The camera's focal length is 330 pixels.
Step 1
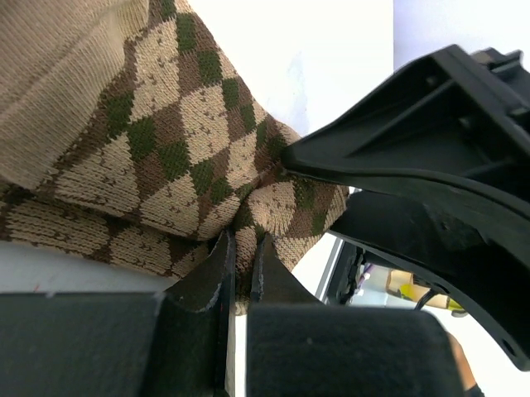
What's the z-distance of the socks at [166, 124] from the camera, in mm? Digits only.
103
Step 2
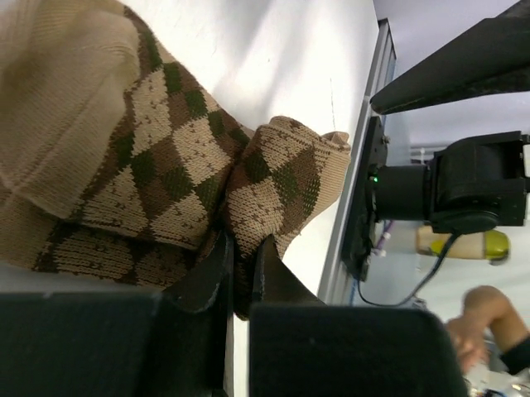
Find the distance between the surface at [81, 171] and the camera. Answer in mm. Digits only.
89
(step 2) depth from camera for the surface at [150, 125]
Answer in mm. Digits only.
118
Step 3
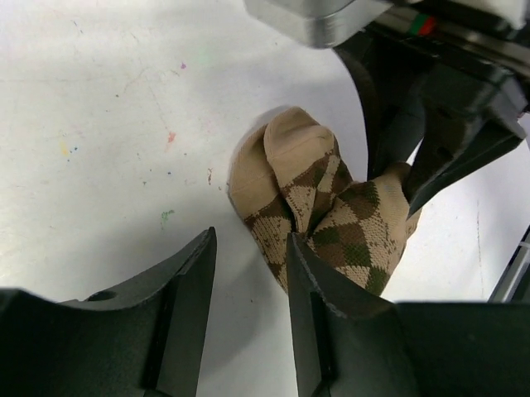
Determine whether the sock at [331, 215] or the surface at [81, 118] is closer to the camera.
surface at [81, 118]
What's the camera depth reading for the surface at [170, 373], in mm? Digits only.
79
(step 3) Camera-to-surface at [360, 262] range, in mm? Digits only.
163
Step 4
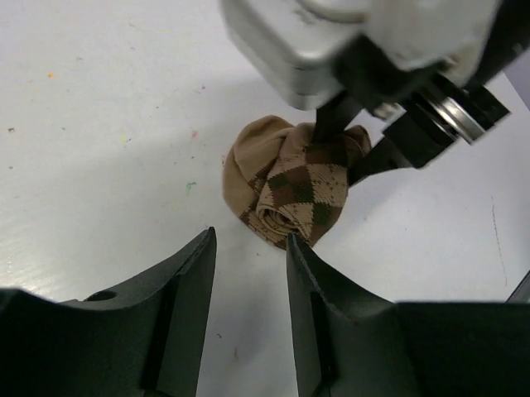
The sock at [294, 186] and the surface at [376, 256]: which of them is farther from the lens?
surface at [376, 256]
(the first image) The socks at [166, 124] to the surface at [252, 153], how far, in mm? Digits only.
55
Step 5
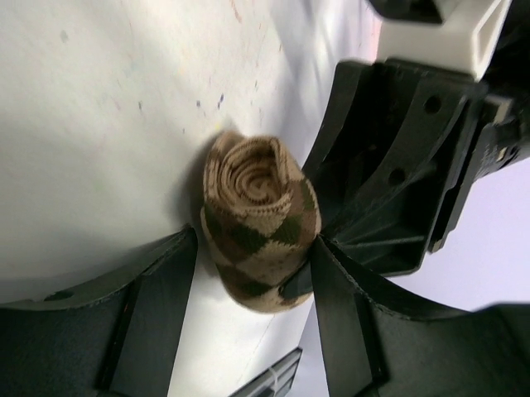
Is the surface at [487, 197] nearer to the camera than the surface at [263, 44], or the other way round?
surface at [263, 44]
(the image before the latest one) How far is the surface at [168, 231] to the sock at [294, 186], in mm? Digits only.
81
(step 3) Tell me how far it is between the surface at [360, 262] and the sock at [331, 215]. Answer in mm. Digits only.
32
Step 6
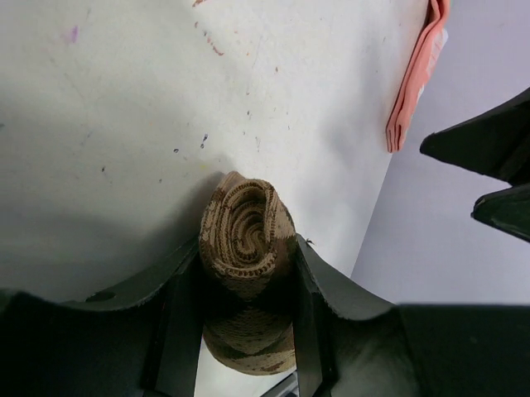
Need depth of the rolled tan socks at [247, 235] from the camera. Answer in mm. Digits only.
128
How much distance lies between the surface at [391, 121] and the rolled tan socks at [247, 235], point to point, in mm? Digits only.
389
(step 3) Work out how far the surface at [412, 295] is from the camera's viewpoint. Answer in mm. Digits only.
252
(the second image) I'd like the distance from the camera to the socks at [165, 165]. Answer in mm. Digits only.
123
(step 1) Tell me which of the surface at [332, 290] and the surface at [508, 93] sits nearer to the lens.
surface at [508, 93]
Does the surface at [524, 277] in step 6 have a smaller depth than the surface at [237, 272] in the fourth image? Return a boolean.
false
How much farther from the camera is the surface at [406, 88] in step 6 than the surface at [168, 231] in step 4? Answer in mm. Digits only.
256
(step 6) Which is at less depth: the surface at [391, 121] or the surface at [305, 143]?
surface at [305, 143]
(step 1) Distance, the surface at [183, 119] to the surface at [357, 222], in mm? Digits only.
113
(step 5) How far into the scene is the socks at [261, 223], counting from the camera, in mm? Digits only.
126
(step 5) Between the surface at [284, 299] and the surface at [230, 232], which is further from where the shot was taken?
surface at [284, 299]
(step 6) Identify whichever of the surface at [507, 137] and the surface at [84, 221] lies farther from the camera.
surface at [507, 137]
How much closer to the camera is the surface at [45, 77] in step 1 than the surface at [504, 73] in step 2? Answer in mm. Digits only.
46
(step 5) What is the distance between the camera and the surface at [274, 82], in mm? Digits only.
189
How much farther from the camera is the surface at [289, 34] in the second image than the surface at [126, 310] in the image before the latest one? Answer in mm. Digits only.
152
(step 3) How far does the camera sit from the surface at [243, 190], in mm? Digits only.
170
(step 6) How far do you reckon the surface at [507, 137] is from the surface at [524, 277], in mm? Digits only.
368
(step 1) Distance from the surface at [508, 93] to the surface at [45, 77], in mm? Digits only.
131
